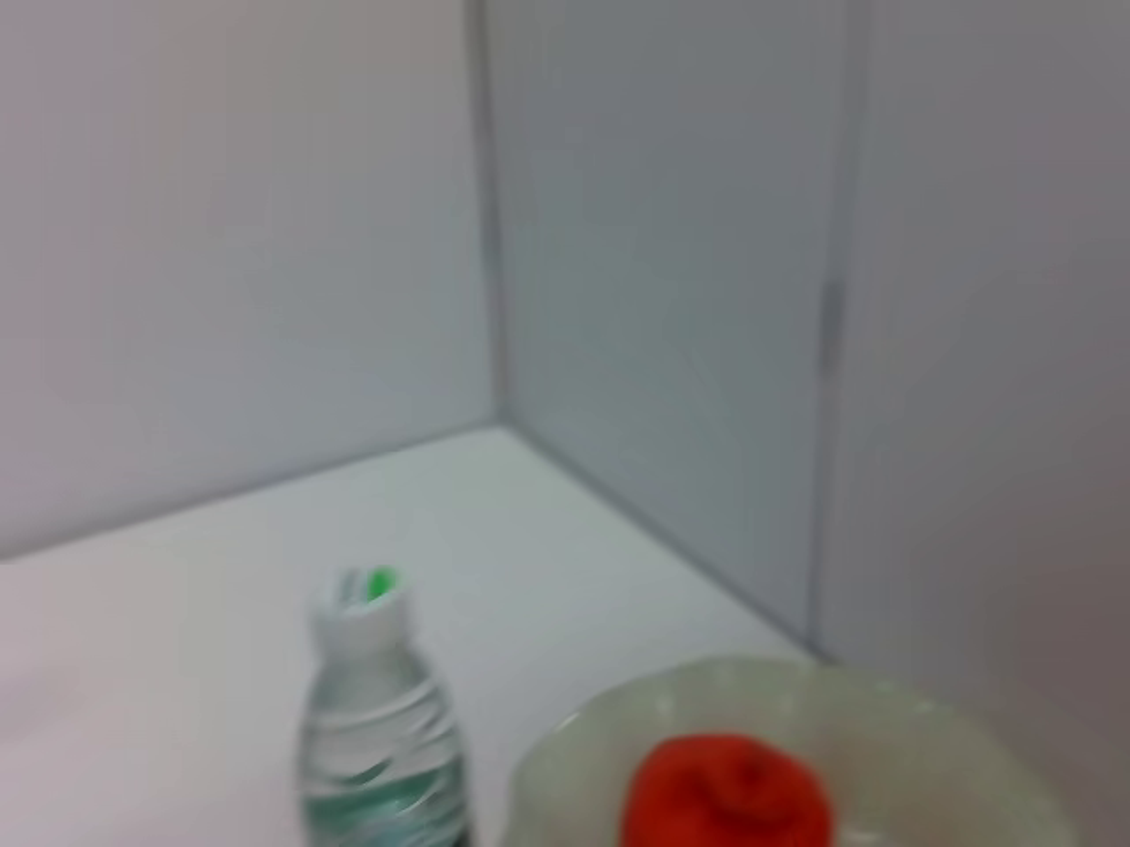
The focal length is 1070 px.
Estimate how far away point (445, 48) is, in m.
0.782
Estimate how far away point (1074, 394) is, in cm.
40.8
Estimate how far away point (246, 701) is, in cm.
59.8
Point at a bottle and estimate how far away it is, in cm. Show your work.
Position in the image: (378, 757)
Endpoints: (304, 717), (448, 705)
Span in pixels = √((448 - 304)² + (717 - 705)²) = 144 px
True span ≈ 4.8 cm
Distance = focal length × true span / span in pixels = 1070 × 4.8 / 144 = 35.7 cm
